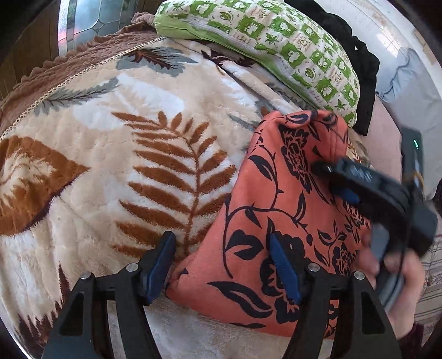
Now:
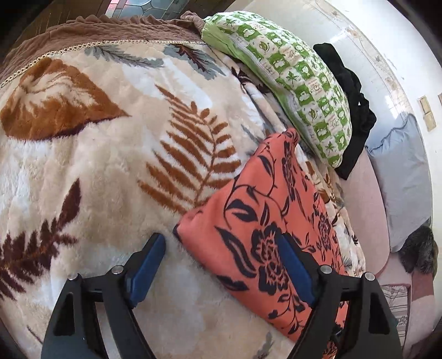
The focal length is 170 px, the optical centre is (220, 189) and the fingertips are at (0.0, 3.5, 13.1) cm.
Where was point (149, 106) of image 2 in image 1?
[109, 143]
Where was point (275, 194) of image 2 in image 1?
[281, 201]
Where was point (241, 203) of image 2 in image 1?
[241, 236]
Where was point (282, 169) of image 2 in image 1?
[285, 162]
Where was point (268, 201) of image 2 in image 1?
[273, 215]
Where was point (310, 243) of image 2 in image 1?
[339, 230]
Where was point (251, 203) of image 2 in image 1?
[252, 230]
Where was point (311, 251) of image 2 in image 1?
[342, 238]
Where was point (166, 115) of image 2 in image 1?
[130, 145]
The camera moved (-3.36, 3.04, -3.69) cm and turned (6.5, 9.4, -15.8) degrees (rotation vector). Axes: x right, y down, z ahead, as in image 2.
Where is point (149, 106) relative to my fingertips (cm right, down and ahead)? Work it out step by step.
In image 1: (109, 143)
Lens distortion: too large to triangulate
Estimated depth ≈ 15.0 cm
Right of the camera ≈ -7.4 cm
Down from the camera ≈ -8.7 cm
From the fingertips = (right, down, depth) - fingertips = (-7.4, -8.7, 15.0) - (0.0, 3.5, 13.1) = (-7.4, -12.2, 1.9) cm
Is that point where the fingertips would close? no
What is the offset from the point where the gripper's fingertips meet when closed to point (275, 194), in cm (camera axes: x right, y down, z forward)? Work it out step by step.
In image 1: (281, 201)
Lens distortion: small
With the camera's turn undone = (281, 201) rotated by (-6.5, -9.4, 15.8) degrees = (244, 232)
Disparity in y = 232 - 194 = 38 px
Pixels from centre = 232 - 189 = 43 px
Depth = (focal length * move down - pixels from centre * move ahead) / disparity = (170 * 3.04 - 43 * (-3.69)) / 38 = (516.8 - (-158.67)) / 38 = 675.47 / 38 = 17.8 cm
Right of the camera ≈ 6.0 cm
Down from the camera ≈ 0.5 cm
From the fingertips = (right, down, depth) - fingertips = (6.0, 0.5, 17.8) - (0.0, 3.5, 13.1) = (6.0, -3.0, 4.7) cm
Is that point where the fingertips would close? no
